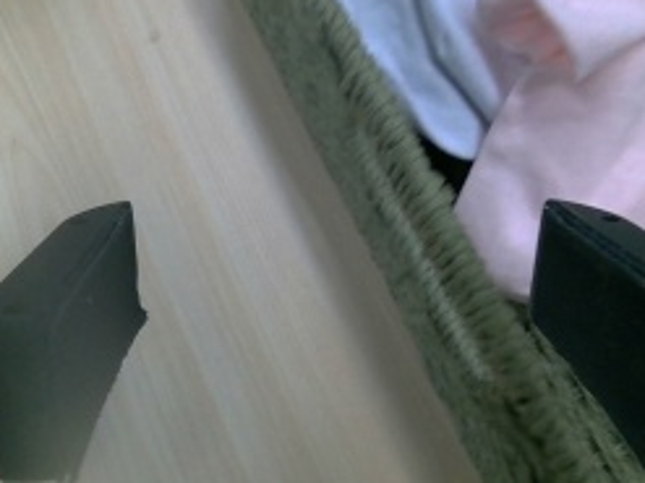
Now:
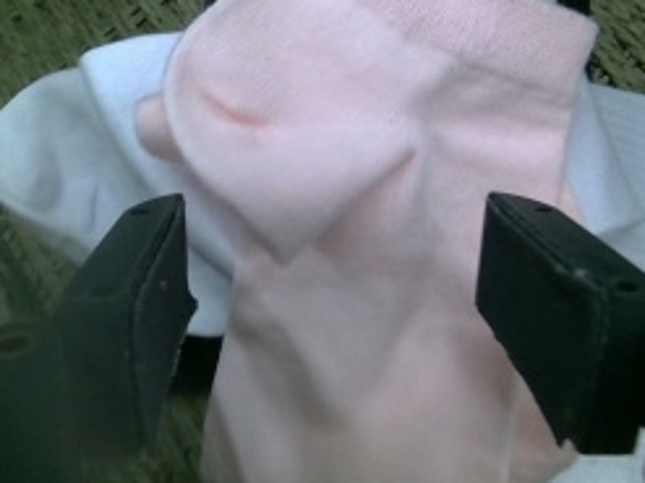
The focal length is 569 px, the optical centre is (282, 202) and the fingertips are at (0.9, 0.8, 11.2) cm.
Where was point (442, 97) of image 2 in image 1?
out of view
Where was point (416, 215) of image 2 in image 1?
out of view
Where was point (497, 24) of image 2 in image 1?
out of view
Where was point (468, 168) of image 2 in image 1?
out of view
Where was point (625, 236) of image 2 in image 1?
out of view
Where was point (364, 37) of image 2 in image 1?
out of view
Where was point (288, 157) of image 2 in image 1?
[583, 18]
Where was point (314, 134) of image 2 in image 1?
[599, 7]
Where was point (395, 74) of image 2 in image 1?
out of view
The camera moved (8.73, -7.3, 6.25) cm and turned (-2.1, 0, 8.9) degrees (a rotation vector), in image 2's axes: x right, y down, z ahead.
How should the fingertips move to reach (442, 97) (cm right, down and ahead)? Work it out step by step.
Same point in image 1: out of view, so can't triangulate
Estimated depth ≈ 12.9 cm
Right of the camera = (x - centre x) · depth / focal length = (442 - 282) · 12.9 / 569 = 3.6 cm
Down from the camera = (y - centre y) · depth / focal length = (97 - 202) · 12.9 / 569 = -2.4 cm
From the fingertips = (right, down, depth) - fingertips = (3.6, -2.4, 12.9) - (0.9, 0.8, 11.2) = (2.7, -3.2, 1.7) cm
Would closing now pinch that exact spot? no
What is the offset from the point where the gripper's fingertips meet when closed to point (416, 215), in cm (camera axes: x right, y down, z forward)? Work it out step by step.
Same point in image 1: out of view, so can't triangulate
Estimated depth ≈ 13.0 cm
Right of the camera = (x - centre x) · depth / focal length = (416 - 282) · 13.0 / 569 = 3.1 cm
Down from the camera = (y - centre y) · depth / focal length = (215 - 202) · 13.0 / 569 = 0.3 cm
From the fingertips = (right, down, depth) - fingertips = (3.1, 0.3, 13.0) - (0.9, 0.8, 11.2) = (2.2, -0.5, 1.8) cm
Would closing now pinch that exact spot? no
